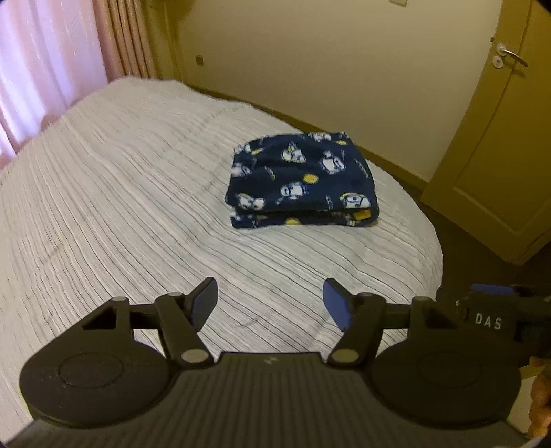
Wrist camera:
**Question:** camera to the spot at <92, 142> distance pls
Options: 72.7 centimetres | 33.4 centimetres | 158.0 centimetres | 15.4 centimetres
**Answer:** 72.7 centimetres

**Question:** How far is the spot at <188, 33> from me, looking through this camera?
Options: 82.1 centimetres | 288.3 centimetres | 153.8 centimetres | 540.4 centimetres
**Answer:** 153.8 centimetres

**Question:** how far away is the spot at <478, 278> from the camera in this shot
Options: 205.7 centimetres | 102.3 centimetres | 50.9 centimetres | 25.3 centimetres
**Answer:** 102.3 centimetres

**Question:** The spot at <87, 302> — depth?
Options: 27.3 centimetres | 10.8 centimetres | 43.4 centimetres | 17.2 centimetres
**Answer:** 43.4 centimetres

**Question:** Estimate how far from the lens the spot at <313, 136> is.
Options: 34.3 centimetres | 98.0 centimetres | 58.0 centimetres
**Answer:** 58.0 centimetres

